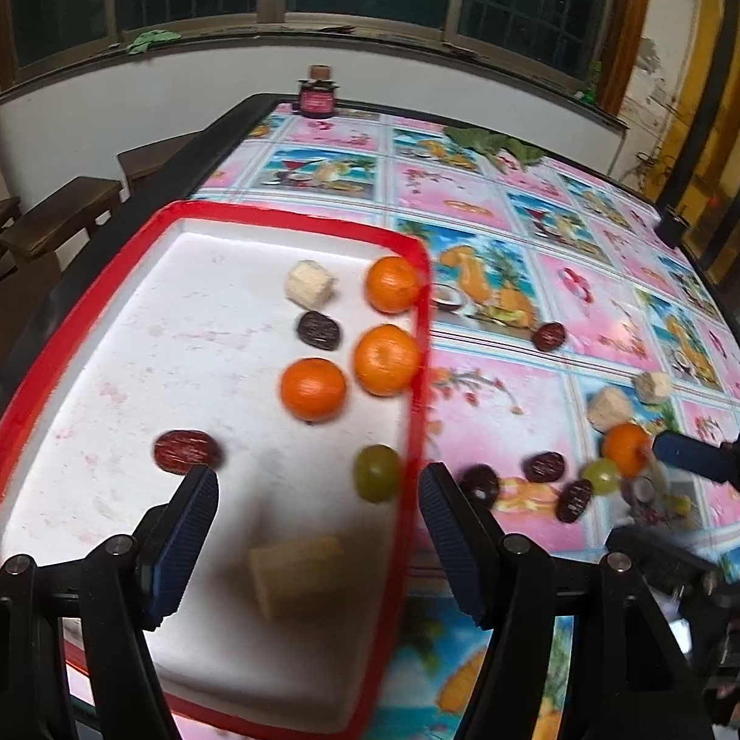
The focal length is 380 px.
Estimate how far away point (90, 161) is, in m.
1.209
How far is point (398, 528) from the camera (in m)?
0.149
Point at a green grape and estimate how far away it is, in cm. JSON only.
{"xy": [376, 473], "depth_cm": 15.9}
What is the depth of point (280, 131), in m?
0.446
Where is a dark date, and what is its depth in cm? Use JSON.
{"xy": [318, 330], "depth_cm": 21.0}
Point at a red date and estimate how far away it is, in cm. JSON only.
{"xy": [187, 451], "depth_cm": 16.1}
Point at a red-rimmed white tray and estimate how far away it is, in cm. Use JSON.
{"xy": [49, 362], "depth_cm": 17.9}
